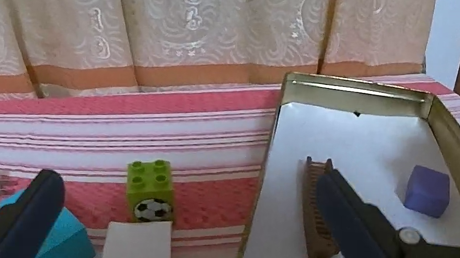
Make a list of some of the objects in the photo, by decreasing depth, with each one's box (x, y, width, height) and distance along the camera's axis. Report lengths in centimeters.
1. green toy block: [126, 159, 48, 63], 19.0 cm
2. purple cube: [404, 165, 46, 53], 17.4 cm

